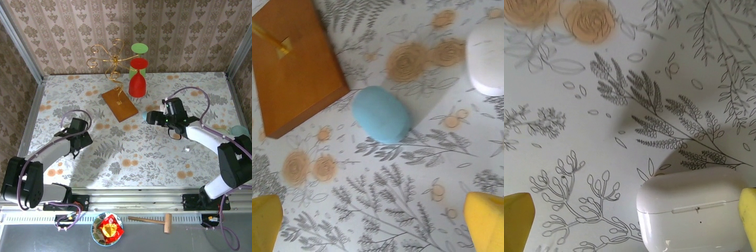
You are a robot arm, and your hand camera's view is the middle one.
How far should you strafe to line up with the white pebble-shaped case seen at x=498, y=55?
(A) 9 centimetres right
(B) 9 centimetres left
(A) 9 centimetres right

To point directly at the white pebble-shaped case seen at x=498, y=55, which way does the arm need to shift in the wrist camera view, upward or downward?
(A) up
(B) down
(A) up

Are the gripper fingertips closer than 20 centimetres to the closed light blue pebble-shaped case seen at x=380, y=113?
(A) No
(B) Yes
(B) Yes

